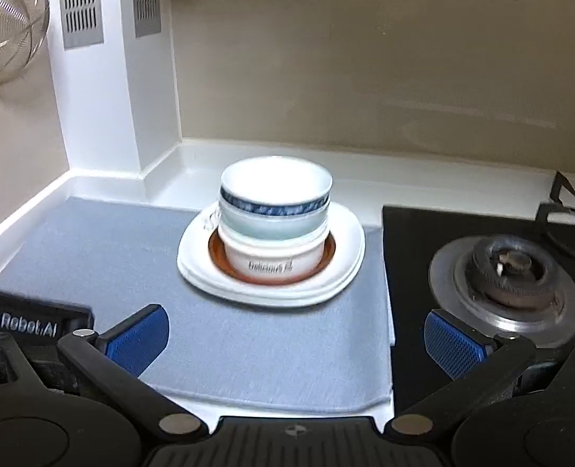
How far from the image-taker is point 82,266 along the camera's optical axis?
1.497 ft

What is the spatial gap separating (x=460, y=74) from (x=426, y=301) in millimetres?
366

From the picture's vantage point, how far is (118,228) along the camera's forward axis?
52.7 centimetres

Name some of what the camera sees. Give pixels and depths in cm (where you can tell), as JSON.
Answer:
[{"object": "wire strainer", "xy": [6, 17]}, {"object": "burner", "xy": [507, 281], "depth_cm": 38.5}]

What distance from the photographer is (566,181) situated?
1.848 ft

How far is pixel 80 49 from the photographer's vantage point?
47.0cm

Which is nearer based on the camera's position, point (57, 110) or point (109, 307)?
point (109, 307)

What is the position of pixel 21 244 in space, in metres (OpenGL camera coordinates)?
(-0.379, -0.020, -0.472)

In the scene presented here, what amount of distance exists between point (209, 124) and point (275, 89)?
0.445 ft

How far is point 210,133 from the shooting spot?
2.207 ft

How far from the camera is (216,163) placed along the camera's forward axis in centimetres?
68.8

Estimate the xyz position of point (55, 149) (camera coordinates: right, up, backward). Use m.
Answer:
(-0.370, 0.130, -0.543)

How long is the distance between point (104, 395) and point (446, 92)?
627 millimetres

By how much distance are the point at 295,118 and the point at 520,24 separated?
16.04 inches

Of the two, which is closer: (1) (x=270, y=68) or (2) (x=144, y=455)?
(2) (x=144, y=455)

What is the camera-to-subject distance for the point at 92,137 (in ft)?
1.80

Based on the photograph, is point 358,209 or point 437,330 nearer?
point 437,330

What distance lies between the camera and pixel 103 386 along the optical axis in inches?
2.67
